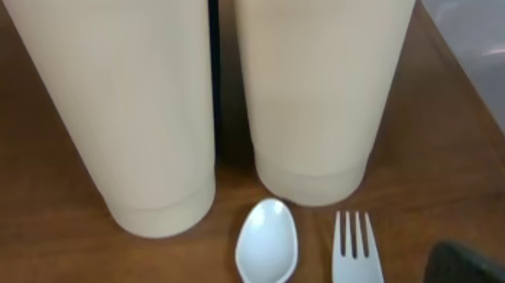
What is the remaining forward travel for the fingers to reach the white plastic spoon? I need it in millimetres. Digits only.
125

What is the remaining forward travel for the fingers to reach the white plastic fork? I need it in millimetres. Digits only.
111

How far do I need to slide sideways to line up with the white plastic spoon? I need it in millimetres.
34 right

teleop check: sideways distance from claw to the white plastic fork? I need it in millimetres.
79 right

